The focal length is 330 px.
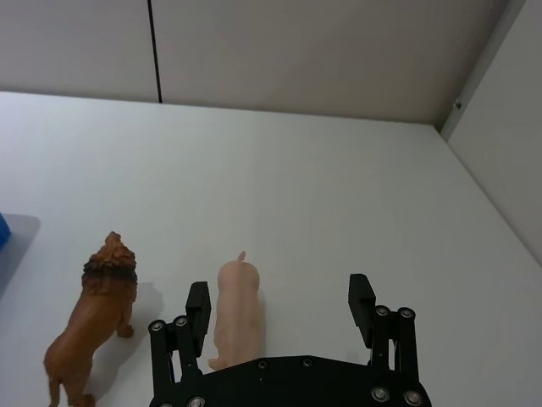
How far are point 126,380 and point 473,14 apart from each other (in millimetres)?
524

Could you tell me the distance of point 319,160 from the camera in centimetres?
40.4

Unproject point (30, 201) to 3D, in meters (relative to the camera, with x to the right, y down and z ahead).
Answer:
(-0.229, -0.003, 0.316)

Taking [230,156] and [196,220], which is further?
[230,156]

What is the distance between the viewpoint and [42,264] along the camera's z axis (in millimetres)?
269

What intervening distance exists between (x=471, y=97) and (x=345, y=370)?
43.5cm

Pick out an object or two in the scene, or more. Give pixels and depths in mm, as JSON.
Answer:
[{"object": "pale doll", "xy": [238, 309], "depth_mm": 213}]

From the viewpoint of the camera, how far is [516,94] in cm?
35.3

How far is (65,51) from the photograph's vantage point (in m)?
0.42

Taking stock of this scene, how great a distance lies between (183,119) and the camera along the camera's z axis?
44.3 centimetres

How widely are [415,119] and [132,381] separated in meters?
0.49

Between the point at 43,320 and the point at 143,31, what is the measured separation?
1.131 ft

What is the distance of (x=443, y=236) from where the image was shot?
32.9 cm

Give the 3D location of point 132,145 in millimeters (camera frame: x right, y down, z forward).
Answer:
(-162, -69, 392)

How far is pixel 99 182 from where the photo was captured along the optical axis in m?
0.34

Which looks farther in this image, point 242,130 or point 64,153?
point 242,130

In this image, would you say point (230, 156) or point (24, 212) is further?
point (230, 156)

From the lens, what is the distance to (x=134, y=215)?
0.32 metres
